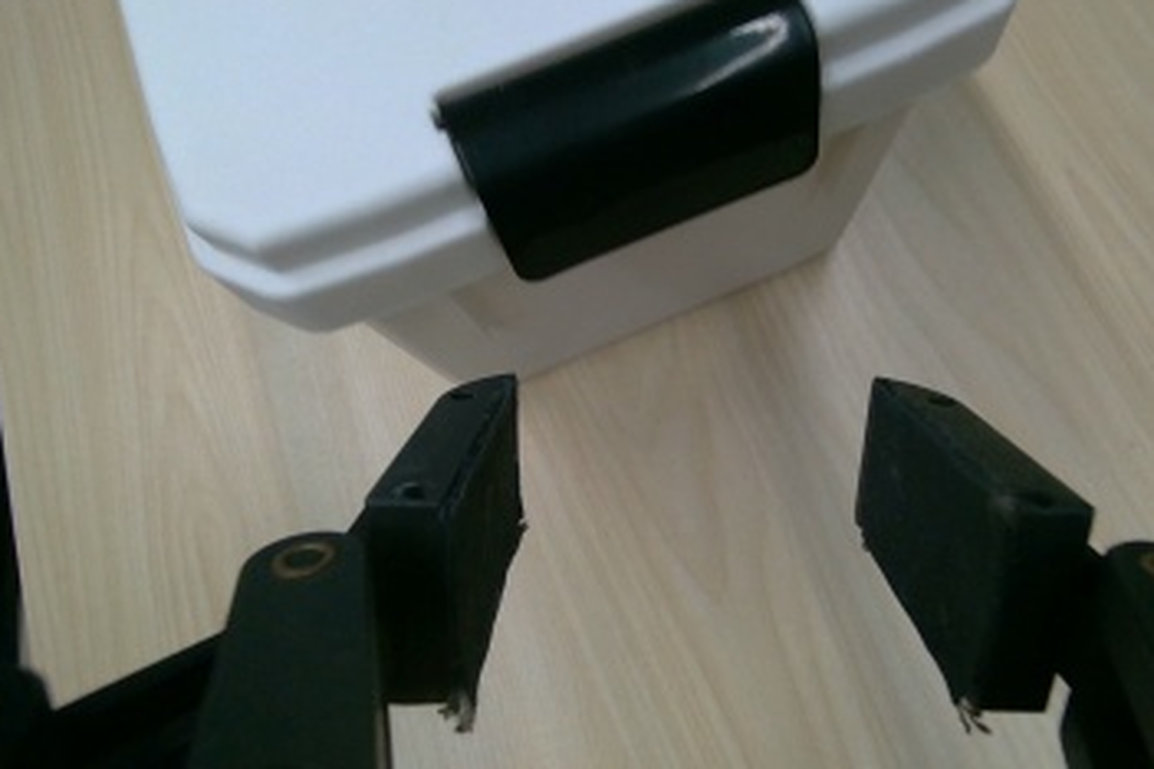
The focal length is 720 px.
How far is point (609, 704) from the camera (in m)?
0.237
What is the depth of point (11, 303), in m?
0.294
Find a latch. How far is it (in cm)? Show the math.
Position in the image: (639, 119)
Opposite edges: (478, 195), (816, 66)
Apparent size = sqrt((816 - 478)^2 + (195 - 66)^2) = 362 px
Physical size: about 6.5 cm
Distance = focal length * physical size / apparent size = 720 * 6.5 / 362 = 12.9 cm
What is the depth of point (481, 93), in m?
0.129
